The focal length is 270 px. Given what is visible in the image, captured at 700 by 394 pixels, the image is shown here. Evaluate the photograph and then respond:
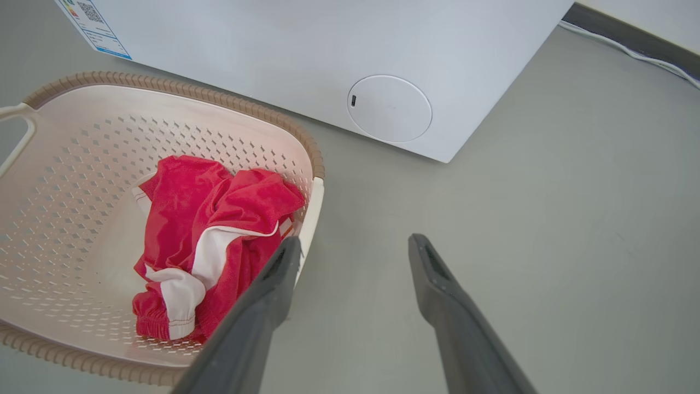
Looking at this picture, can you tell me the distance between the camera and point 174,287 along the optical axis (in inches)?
9.16

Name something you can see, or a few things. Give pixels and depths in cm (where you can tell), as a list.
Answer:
- garment [219, 208]
- basket [164, 88]: 25.2 cm
- washer [273, 50]: 29.9 cm

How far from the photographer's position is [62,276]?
0.28m

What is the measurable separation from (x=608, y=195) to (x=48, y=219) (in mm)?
751

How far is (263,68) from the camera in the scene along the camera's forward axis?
0.33 meters

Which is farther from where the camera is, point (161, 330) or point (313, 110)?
point (313, 110)

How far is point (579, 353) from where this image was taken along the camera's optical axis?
1.108ft

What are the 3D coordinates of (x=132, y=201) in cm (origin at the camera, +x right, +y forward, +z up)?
(-28.6, 34.8, -0.4)

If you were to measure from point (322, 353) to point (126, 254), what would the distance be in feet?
0.93

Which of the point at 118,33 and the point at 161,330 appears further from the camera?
the point at 118,33

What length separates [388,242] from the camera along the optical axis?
1.226ft

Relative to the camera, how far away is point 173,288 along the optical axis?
0.23 meters

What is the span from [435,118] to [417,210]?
0.14m

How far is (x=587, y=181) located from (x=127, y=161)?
2.206 feet

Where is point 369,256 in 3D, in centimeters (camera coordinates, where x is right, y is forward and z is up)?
(2.8, 36.5, -7.9)

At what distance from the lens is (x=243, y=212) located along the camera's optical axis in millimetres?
267

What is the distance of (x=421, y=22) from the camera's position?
21.3 centimetres

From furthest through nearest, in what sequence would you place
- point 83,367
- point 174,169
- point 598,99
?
point 598,99, point 174,169, point 83,367
